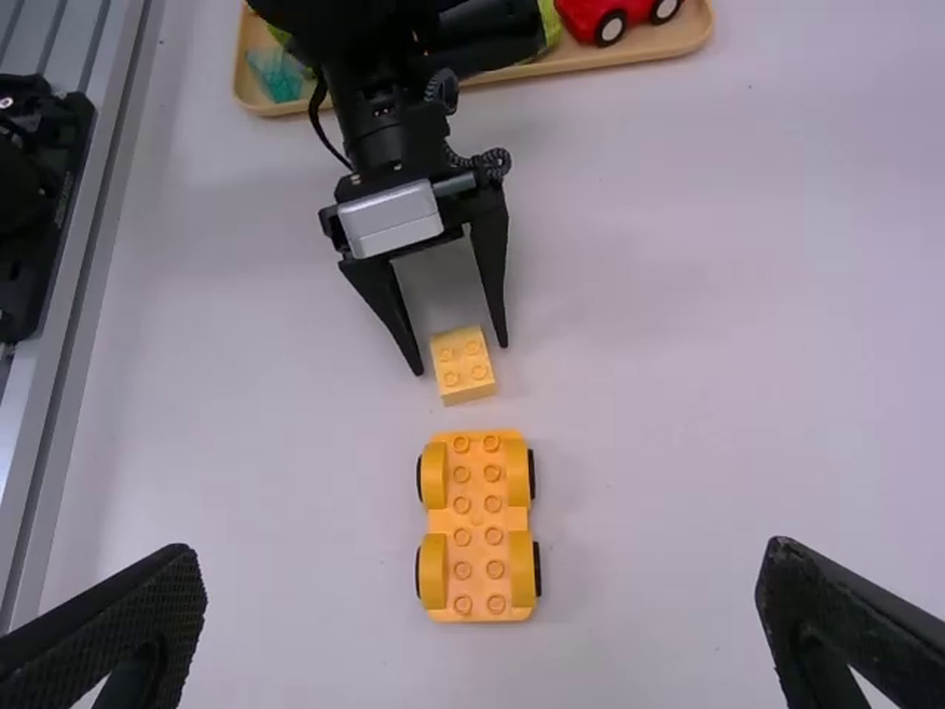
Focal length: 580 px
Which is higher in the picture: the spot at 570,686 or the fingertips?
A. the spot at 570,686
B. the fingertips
B.
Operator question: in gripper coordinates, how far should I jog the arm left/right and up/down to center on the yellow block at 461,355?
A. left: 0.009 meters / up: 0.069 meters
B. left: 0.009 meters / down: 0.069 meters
B.
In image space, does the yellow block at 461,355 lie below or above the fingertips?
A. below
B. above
B.
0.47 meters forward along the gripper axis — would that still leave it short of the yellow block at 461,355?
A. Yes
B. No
B.
